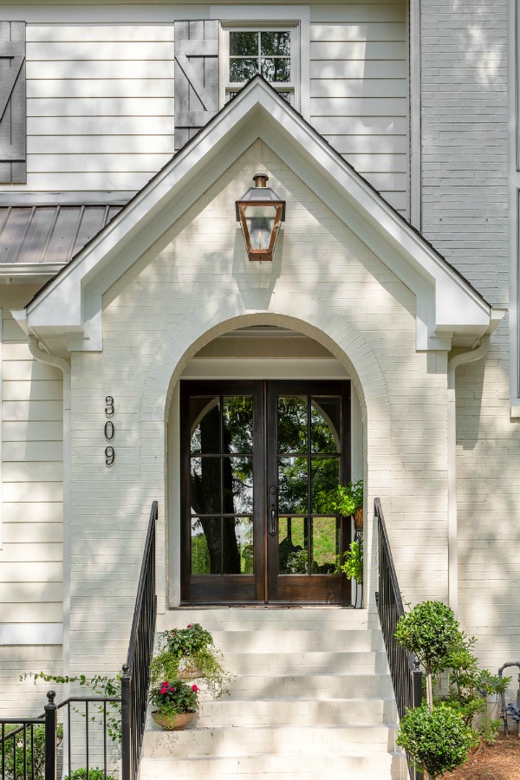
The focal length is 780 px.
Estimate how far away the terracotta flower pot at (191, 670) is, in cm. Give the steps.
Endpoints: (180, 674), (204, 674)
Real size ≈ 17.6 cm
Apparent size = 204 − 180 = 24 px
Depth = focal length × real size ÷ apparent size = 780 × 17.6 ÷ 24 = 572.0 cm
